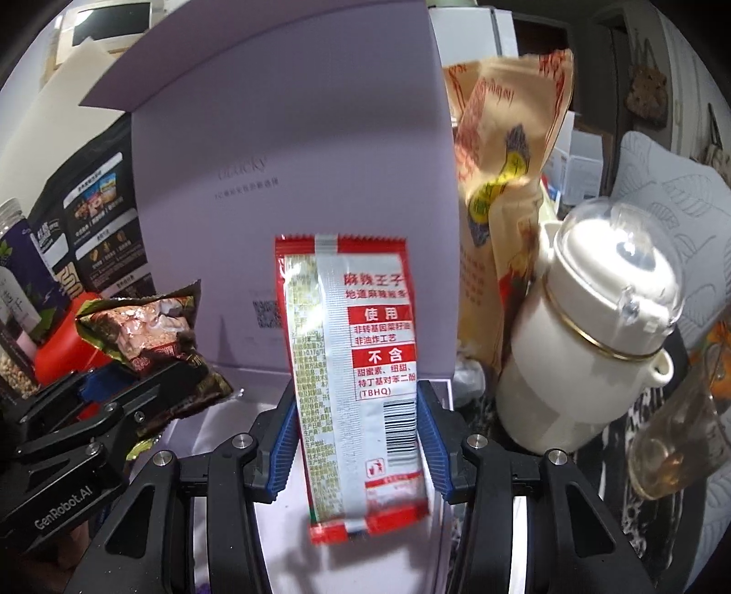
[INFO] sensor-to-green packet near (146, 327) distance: 0.107 m
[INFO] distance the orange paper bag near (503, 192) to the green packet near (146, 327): 0.176 m
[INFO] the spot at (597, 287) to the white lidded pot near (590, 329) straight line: 0.019 m
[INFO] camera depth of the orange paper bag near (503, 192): 0.105 m
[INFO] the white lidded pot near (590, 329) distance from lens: 0.089 m
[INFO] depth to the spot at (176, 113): 0.121 m
